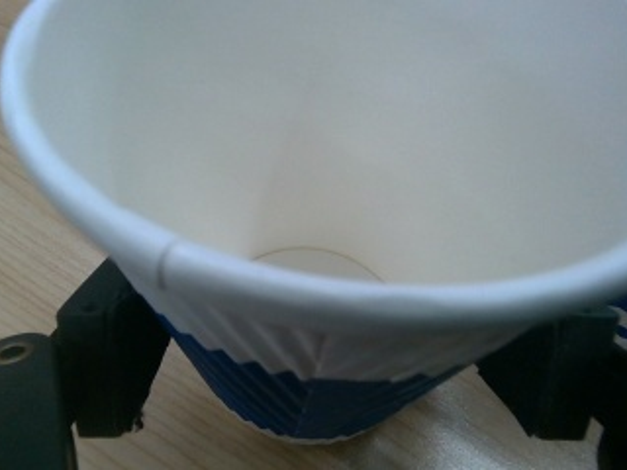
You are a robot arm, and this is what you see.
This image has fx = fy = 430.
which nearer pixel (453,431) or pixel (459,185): pixel (459,185)
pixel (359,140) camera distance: 8.4 cm
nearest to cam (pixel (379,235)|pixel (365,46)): pixel (365,46)
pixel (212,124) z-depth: 7.3 cm
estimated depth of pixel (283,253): 10.8 cm
